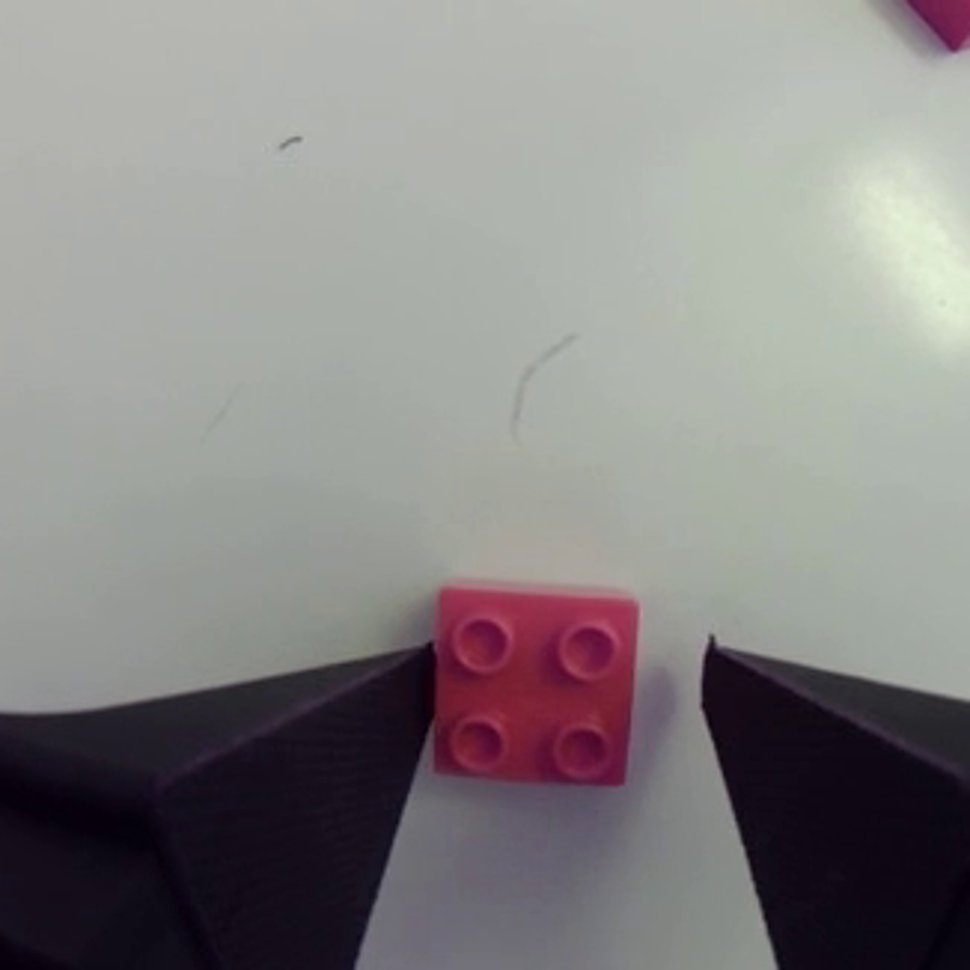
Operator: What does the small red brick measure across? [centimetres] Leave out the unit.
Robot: 3
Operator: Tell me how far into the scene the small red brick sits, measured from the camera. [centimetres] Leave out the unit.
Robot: 11
